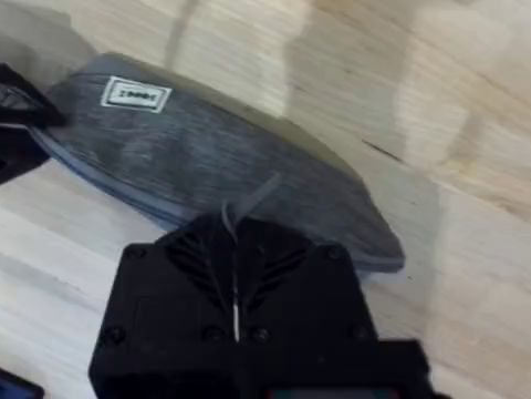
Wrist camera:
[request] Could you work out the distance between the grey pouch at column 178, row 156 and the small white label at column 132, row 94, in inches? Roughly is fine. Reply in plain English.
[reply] The real-world distance between the grey pouch at column 178, row 156 and the small white label at column 132, row 94 is approximately 2 inches.
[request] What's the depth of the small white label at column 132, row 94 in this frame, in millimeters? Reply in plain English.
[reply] The camera sees the small white label at column 132, row 94 at a depth of 234 millimeters.
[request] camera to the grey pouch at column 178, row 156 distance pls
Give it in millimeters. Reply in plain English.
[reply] In this image, the depth of the grey pouch at column 178, row 156 is roughly 225 millimeters.
